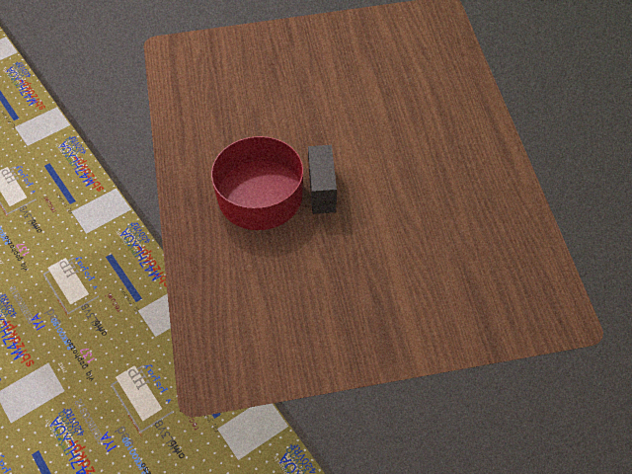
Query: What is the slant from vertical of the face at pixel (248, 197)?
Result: approx. 90°
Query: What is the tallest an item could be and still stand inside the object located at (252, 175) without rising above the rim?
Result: approx. 3.7 cm
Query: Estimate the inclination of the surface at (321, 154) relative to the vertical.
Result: approx. 90°
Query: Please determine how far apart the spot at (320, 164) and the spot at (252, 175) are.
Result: approx. 8.5 cm
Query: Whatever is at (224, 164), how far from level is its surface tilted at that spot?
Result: approx. 87°
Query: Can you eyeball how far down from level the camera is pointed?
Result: approx. 56°
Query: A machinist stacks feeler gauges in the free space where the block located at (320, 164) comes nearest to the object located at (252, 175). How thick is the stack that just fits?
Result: approx. 0.7 cm
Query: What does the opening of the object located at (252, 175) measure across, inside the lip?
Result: approx. 9.5 cm
